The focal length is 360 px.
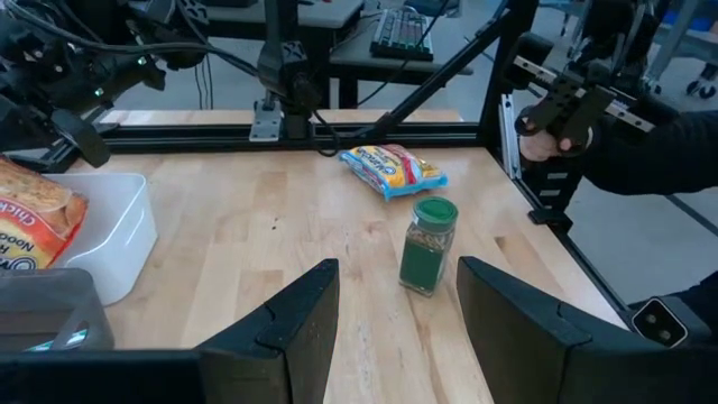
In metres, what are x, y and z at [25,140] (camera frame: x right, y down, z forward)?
(-0.317, -0.061, 0.338)

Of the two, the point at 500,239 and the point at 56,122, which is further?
the point at 500,239

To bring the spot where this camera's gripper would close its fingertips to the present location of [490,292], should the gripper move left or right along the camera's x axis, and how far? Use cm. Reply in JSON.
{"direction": "right", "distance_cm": 1.9}

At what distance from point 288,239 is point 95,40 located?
11.46 inches

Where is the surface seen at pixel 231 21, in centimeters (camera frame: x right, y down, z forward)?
(-32.0, -45.2, 88.7)

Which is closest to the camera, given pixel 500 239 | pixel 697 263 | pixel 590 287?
pixel 590 287

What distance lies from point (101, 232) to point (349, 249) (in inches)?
12.42

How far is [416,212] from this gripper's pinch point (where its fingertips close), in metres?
0.253

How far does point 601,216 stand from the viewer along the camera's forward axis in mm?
1936

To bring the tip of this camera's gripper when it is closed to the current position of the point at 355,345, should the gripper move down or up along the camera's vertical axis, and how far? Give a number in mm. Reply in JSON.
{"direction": "down", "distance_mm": 118}

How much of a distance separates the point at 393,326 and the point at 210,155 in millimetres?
439

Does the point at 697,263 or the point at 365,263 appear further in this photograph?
the point at 697,263

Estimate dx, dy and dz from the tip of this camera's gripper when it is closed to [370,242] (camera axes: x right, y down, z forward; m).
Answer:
(0.001, 0.029, 0.365)

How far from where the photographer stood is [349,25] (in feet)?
3.315

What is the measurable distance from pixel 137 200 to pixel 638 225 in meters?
2.278

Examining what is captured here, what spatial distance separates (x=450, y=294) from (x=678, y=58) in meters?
4.910

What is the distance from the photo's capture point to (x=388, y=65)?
2.856 feet

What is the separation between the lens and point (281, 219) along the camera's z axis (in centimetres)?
50.3

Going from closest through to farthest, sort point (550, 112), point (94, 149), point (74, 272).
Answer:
point (74, 272) → point (94, 149) → point (550, 112)

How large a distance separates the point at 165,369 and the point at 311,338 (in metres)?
0.040

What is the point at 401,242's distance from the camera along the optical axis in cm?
47.7

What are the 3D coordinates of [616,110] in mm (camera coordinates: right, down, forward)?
(270, -101, 381)

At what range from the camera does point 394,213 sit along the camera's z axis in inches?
20.63

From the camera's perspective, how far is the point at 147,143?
2.022ft

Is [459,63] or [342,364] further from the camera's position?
[459,63]

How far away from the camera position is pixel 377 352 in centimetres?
35.2

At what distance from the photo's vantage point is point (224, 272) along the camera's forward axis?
42.2 cm
